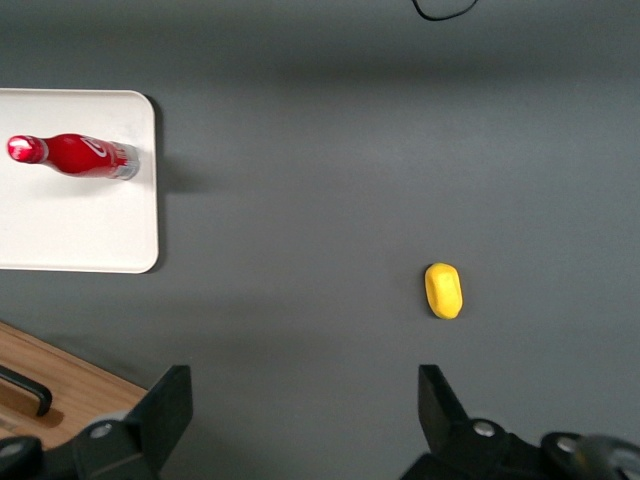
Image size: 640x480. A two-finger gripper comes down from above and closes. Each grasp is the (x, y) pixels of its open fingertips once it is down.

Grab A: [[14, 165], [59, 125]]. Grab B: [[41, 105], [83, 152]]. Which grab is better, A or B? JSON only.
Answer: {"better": "A", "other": "misses"}

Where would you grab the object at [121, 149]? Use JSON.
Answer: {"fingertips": [[50, 175], [52, 130]]}

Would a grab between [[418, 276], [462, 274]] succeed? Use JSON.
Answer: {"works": true}

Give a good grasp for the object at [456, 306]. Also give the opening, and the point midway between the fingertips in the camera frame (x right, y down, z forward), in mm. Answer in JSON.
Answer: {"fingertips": [[419, 290], [463, 286]], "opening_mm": 64, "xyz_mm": [170, 70, 562]}

